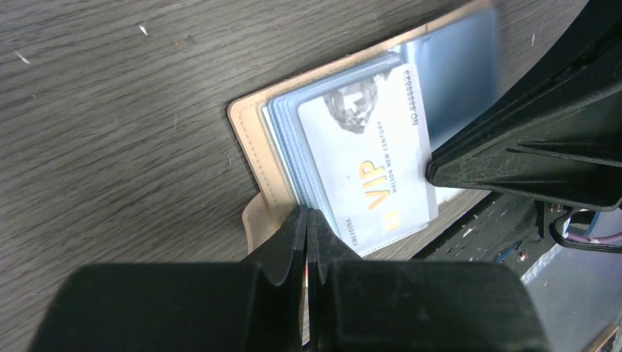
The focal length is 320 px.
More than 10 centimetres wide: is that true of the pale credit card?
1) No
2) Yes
1) No
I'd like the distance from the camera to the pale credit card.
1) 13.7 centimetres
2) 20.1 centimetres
1) 13.7 centimetres
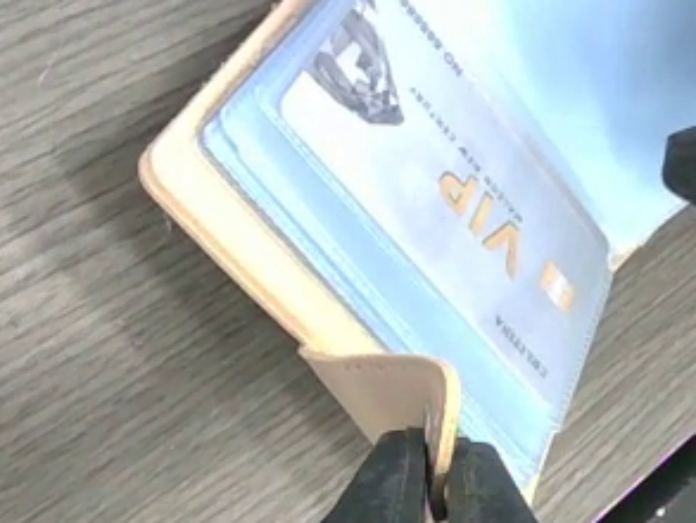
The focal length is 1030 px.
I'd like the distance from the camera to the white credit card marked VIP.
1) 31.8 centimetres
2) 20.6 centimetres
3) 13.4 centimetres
2) 20.6 centimetres
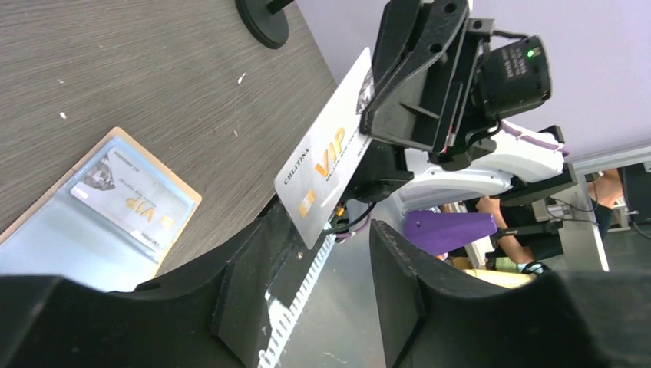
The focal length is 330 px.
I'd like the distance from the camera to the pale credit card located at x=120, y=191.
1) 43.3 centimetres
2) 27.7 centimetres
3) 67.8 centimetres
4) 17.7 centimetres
2) 27.7 centimetres
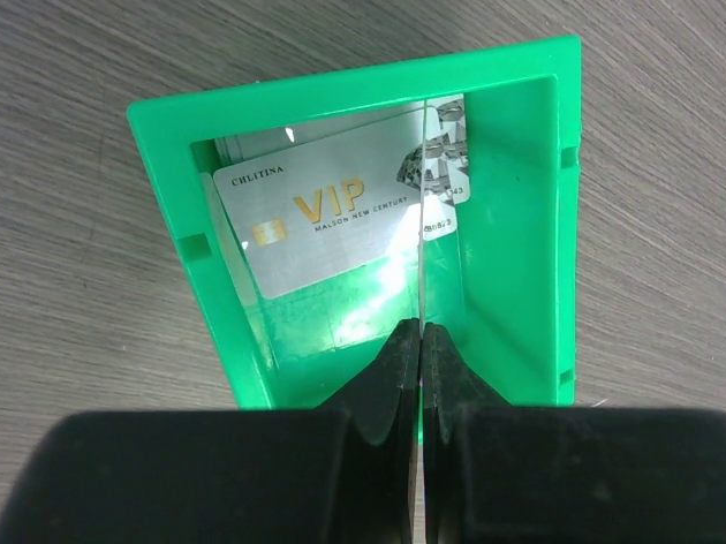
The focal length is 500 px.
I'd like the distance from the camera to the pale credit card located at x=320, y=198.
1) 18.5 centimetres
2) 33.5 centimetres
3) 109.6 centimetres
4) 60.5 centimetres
1) 18.5 centimetres
